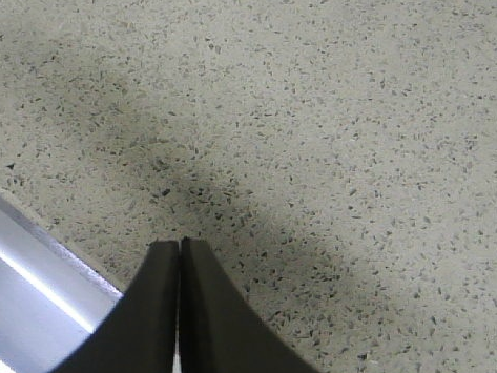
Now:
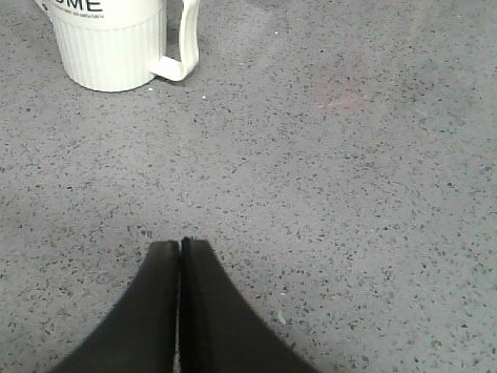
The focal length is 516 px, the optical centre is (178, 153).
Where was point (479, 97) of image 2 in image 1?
out of view
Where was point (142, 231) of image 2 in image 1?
[211, 44]
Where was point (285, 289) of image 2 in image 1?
[356, 136]
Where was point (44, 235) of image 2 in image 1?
[103, 25]
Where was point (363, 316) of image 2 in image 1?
[434, 180]
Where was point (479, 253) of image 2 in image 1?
out of view
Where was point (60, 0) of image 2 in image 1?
out of view
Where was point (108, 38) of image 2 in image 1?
out of view
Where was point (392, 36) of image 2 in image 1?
out of view
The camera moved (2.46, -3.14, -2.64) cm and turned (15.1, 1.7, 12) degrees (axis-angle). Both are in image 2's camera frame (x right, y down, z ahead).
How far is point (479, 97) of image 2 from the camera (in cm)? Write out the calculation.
Same point in image 1: out of view, so can't triangulate
Depth by eye: about 36.5 cm
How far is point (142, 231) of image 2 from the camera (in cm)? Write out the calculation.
Same point in image 1: (211, 44)
Lens distortion: small
With the camera's turn undone = (211, 44) rotated by (-15.1, -1.7, -12) degrees = (186, 178)
Parallax in y = 178 - 231 = -53 px
Pixels from centre = 178 - 153 = 25 px
Depth = (focal length * move down - pixels from centre * move ahead) / parallax = (516 * (-3.14) - 25 * (-2.64)) / (-53) = (-1620.24 - (-66)) / (-53) = -1554.24 / (-53) = 29.3 cm
